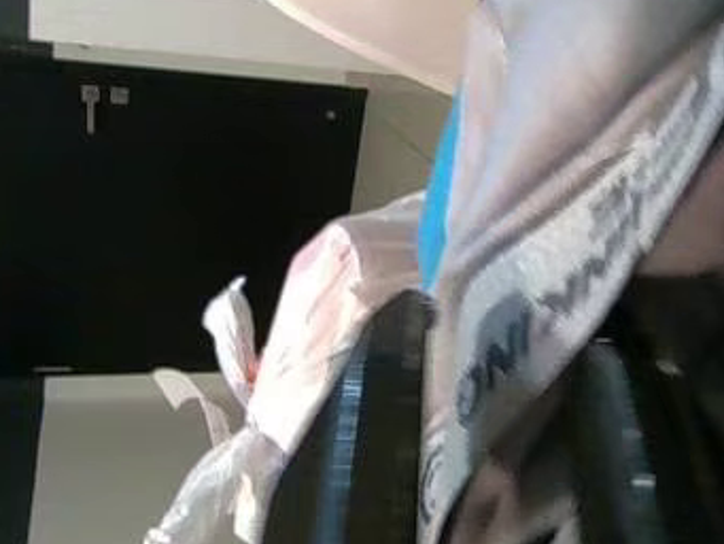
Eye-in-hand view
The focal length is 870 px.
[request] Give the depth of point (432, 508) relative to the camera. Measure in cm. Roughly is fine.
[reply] 9 cm, roughly.
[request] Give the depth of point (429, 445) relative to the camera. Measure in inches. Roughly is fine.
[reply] 3 in.
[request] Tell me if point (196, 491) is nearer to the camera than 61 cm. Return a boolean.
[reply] true
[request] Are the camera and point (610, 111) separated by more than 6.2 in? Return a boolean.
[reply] false
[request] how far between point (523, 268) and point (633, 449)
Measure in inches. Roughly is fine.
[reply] Looks like 1 in.
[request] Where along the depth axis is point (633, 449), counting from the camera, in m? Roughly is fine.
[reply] Roughly 0.07 m.
